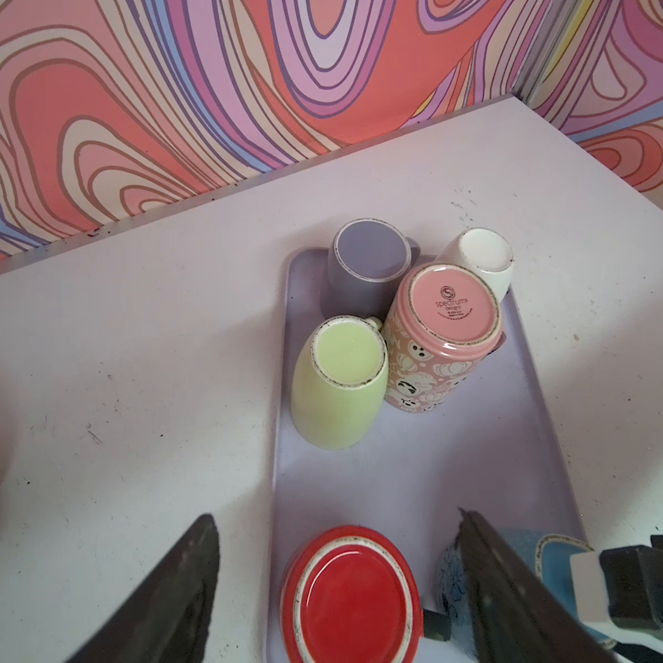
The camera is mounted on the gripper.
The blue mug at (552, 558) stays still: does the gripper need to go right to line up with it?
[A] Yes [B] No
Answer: A
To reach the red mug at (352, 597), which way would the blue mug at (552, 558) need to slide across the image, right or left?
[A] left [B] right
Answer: A
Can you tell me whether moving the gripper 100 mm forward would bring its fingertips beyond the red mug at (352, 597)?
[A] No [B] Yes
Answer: B
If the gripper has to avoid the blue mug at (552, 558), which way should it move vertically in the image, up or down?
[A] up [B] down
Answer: A
